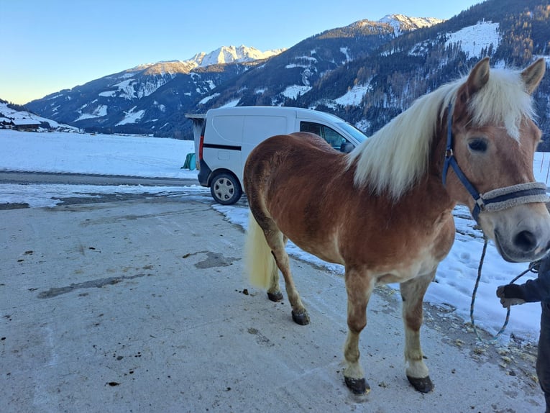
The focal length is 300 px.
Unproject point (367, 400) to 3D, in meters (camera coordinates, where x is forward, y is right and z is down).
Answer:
(1.83, 0.56, 1.18)

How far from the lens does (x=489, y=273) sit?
11.5ft

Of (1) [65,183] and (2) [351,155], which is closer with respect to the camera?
(2) [351,155]

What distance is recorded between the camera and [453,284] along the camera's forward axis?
326 cm

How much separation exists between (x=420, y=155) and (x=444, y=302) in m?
2.08

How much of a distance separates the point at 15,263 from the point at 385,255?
4087 millimetres

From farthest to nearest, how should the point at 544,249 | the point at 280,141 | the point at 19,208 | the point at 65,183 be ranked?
1. the point at 65,183
2. the point at 19,208
3. the point at 280,141
4. the point at 544,249

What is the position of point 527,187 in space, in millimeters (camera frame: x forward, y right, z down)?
(1124, 943, -71)

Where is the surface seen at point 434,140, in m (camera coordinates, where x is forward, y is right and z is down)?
(1.50, 0.79, -0.33)

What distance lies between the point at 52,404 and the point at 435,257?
2355mm

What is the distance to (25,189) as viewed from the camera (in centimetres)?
803

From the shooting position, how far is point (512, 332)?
2.43 meters

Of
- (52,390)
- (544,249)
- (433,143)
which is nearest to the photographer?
(544,249)

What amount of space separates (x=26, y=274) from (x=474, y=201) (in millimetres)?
4104

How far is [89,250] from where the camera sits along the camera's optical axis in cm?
399

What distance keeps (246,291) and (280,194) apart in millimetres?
1250

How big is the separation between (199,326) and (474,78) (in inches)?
96.5

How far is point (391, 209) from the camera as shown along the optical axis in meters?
1.64

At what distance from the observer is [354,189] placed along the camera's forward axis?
1.86 meters

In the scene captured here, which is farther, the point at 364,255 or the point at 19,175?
the point at 19,175

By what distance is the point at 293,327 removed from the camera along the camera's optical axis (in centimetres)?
257

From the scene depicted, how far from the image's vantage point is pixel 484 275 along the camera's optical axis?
3.44 meters

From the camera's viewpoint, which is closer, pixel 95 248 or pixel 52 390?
pixel 52 390
